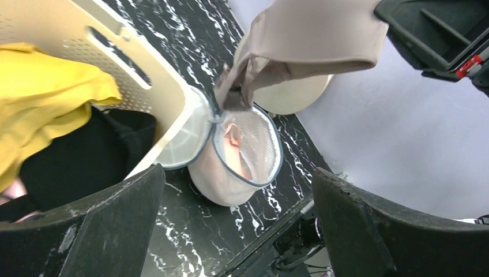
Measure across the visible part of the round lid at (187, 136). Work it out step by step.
Actual span ≈ 13.6 cm
Edge pixels: (173, 168), (206, 96)
Apparent span = √((206 - 173)² + (168 - 96)²) = 79 px
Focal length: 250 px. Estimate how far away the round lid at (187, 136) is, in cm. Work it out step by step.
Distance from the camera = focal length × actual span / apparent span = 250 × 13.6 / 79 = 43.0 cm
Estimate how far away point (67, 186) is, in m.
0.274
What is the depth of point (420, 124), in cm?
60.5
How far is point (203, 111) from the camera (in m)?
0.430
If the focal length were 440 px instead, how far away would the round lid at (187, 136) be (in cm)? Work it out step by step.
Distance from the camera = focal length × actual span / apparent span = 440 × 13.6 / 79 = 75.7 cm
